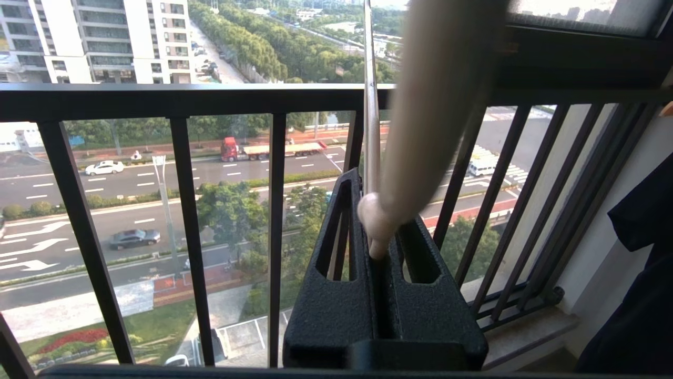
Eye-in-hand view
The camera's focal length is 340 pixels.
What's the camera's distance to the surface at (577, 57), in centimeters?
57.6
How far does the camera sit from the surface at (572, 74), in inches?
22.9
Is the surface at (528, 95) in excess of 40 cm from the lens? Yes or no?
yes
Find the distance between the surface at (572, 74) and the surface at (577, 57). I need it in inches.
1.1
